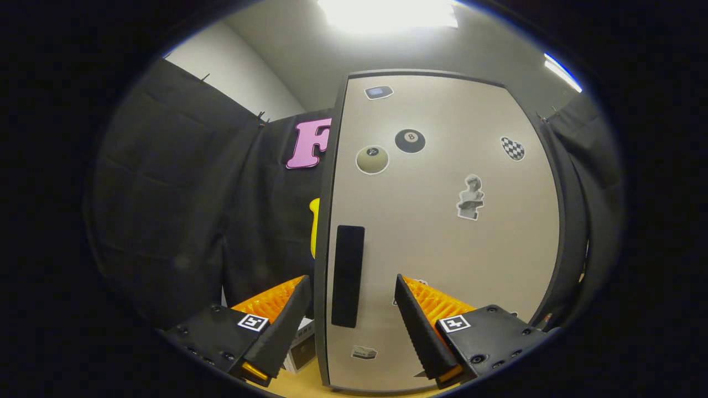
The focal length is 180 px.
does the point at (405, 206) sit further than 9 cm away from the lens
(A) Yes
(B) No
A
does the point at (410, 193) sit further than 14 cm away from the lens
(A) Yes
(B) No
A
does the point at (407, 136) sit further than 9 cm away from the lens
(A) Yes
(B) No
A
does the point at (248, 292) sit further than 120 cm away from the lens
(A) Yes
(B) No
B
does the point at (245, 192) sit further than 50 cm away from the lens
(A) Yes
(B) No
A
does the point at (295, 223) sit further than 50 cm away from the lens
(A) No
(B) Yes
B
